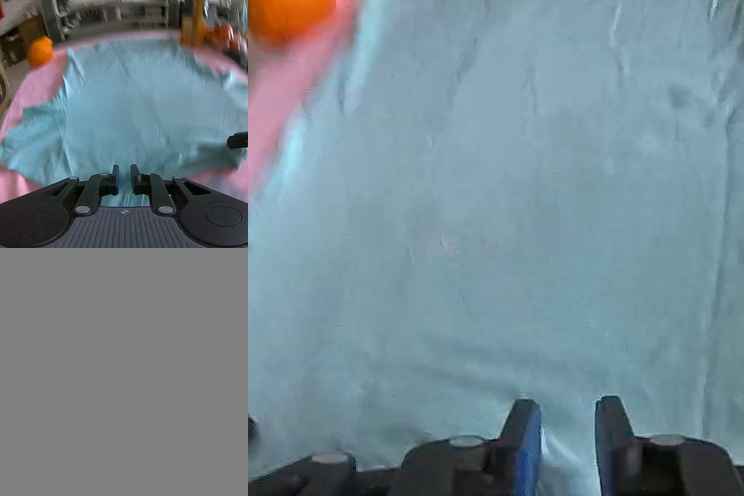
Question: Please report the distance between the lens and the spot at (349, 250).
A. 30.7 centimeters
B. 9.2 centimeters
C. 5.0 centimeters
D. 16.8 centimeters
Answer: A.

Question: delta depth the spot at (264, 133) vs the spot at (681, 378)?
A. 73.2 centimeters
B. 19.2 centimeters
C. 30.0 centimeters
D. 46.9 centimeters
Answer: C.

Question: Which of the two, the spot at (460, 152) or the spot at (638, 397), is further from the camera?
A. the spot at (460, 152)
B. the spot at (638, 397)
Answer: A.

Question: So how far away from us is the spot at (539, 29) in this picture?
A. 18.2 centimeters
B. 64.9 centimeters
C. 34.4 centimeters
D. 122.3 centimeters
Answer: C.

